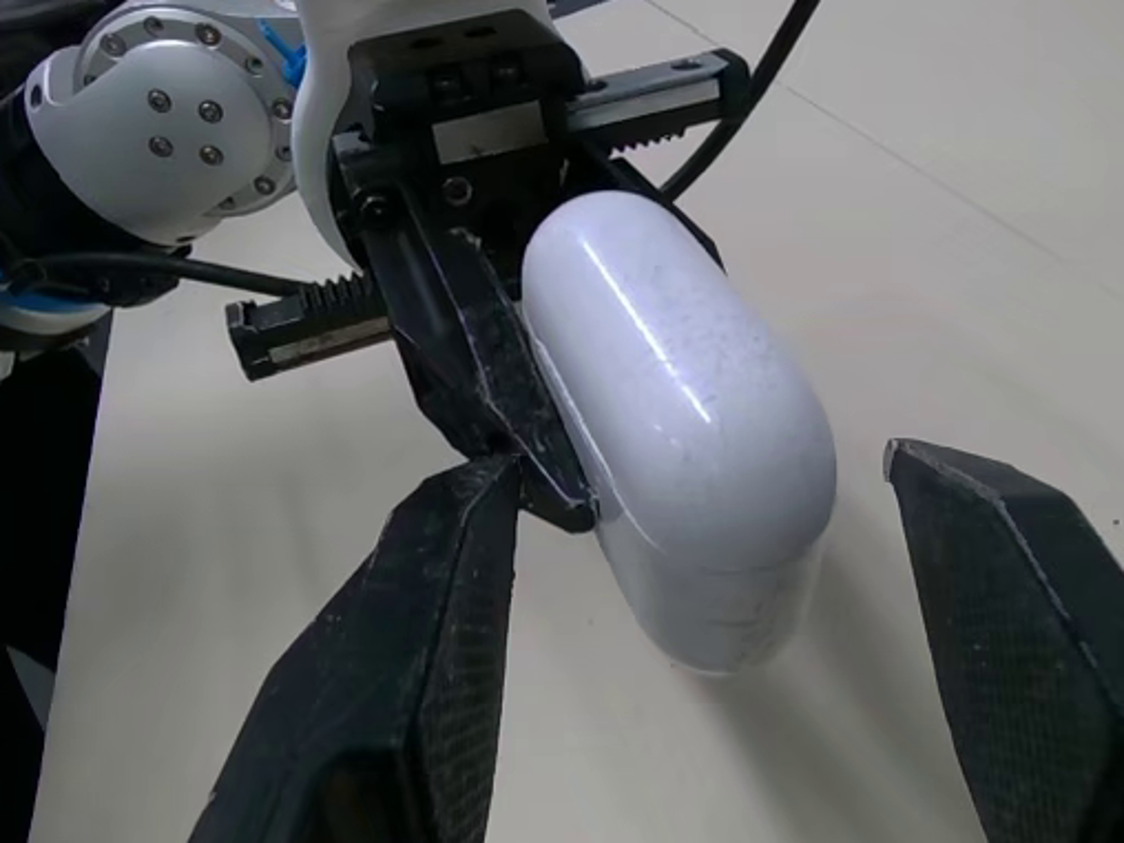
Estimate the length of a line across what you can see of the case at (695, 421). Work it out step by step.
True span ≈ 2.5 cm
Edge pixels: (580, 462), (806, 382)
Span in the image = √((806 − 580)² + (462 − 382)²) = 240 px
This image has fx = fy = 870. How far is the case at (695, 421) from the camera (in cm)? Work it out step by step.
Depth = focal length × true span / span in the image = 870 × 2.5 / 240 = 9.1 cm
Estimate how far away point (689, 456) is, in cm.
8.2
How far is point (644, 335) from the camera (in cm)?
9.0
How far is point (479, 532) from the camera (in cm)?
7.9
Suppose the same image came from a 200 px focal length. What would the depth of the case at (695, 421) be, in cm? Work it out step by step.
Depth = focal length × true span / span in the image = 200 × 2.5 / 240 = 2.1 cm
